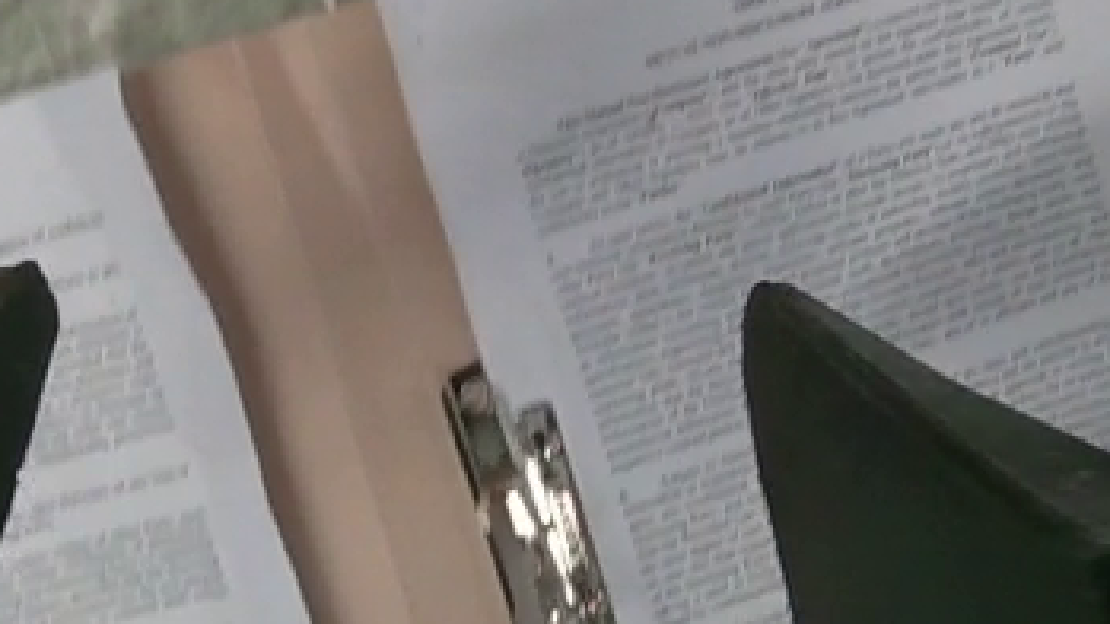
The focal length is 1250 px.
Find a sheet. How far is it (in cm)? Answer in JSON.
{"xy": [857, 71], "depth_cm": 34.8}
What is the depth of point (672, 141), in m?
0.343
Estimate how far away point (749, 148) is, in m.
0.345
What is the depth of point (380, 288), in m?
0.335
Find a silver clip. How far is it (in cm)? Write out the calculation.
Position in the image: (516, 463)
Endpoints: (495, 555), (586, 526)
Apparent span = √((586 - 495)² + (555 - 526)²) = 96 px
Real span ≈ 2.6 cm
Depth = focal length × real span / apparent span = 1250 × 2.6 / 96 = 33.9 cm
